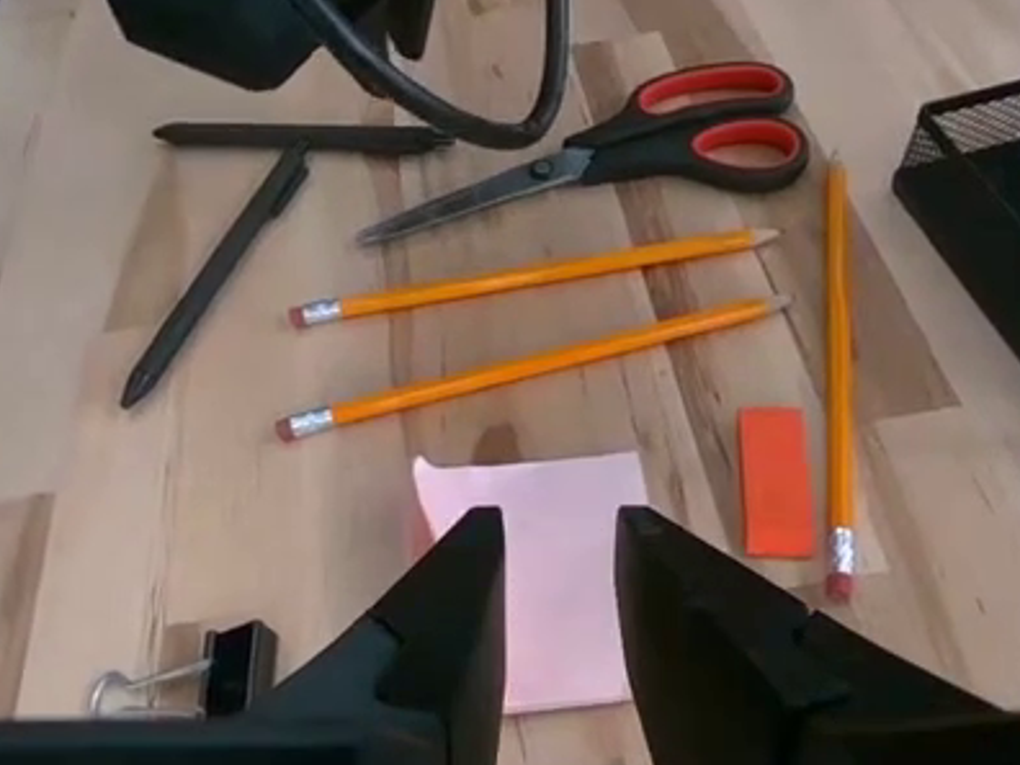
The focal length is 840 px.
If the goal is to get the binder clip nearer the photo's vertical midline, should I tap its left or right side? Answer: Left.
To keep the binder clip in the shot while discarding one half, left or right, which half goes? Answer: Right.
